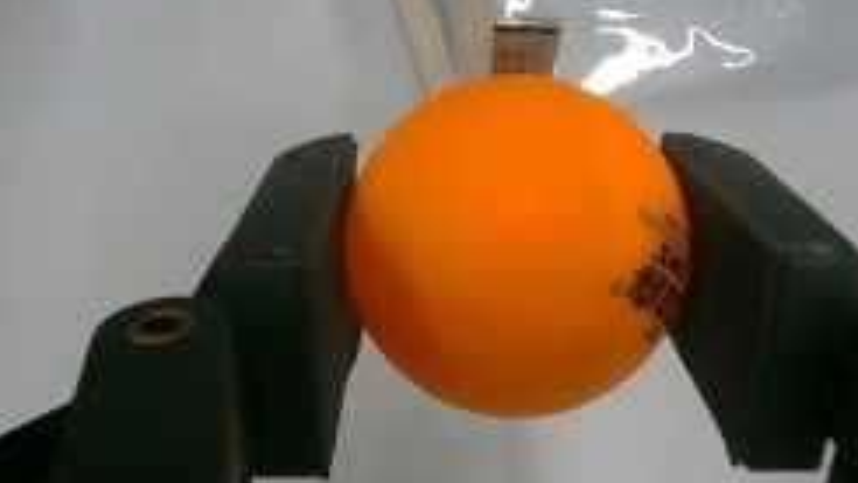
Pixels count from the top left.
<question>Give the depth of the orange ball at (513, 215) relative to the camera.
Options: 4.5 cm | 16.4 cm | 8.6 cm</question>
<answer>8.6 cm</answer>
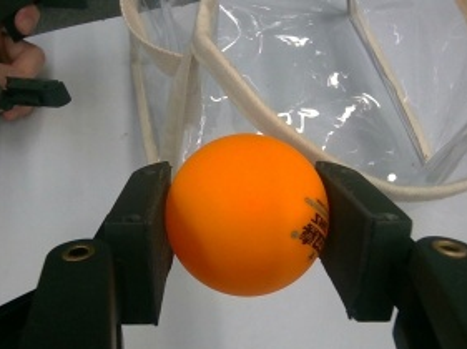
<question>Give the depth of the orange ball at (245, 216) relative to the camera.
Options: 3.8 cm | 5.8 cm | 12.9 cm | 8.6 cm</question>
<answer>8.6 cm</answer>
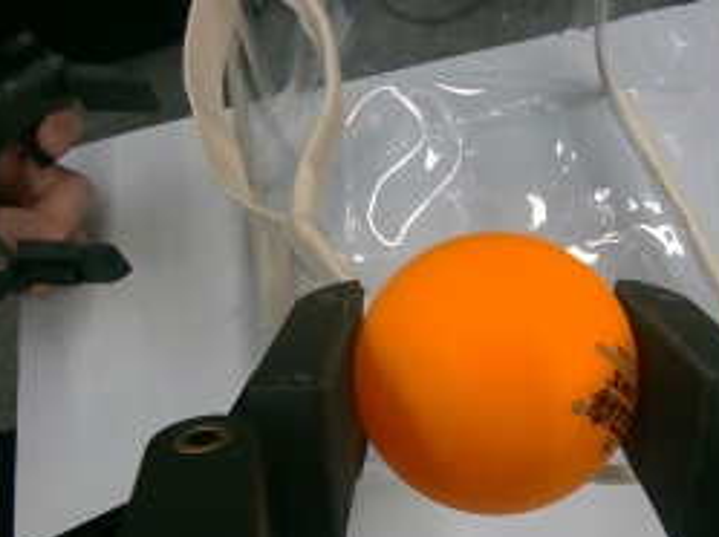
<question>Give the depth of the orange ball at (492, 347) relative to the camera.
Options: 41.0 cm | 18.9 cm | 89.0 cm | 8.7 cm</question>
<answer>8.7 cm</answer>
